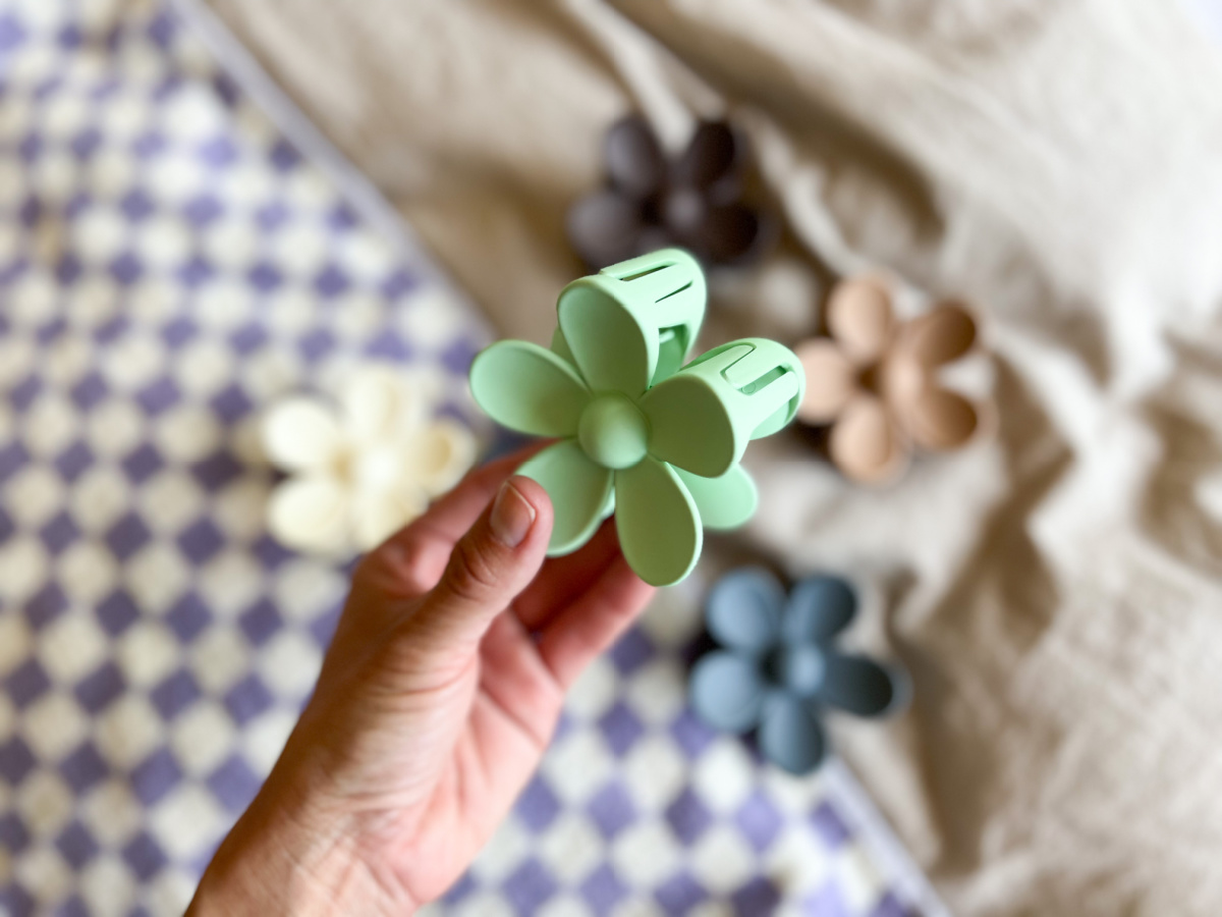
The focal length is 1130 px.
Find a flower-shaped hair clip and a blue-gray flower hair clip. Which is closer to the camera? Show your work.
Flower-shaped hair clip: pixel (640, 412), depth ~ 25.0 cm
Blue-gray flower hair clip: pixel (786, 665), depth ~ 36.4 cm
Depths: 25.0 < 36.4
Closer: flower-shaped hair clip
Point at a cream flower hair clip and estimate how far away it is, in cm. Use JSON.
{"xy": [358, 461], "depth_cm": 37.8}
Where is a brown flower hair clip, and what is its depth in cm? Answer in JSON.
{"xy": [887, 380], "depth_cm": 37.8}
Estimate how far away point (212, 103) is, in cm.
42.2
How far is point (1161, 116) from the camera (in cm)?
37.7
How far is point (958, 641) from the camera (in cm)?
36.8
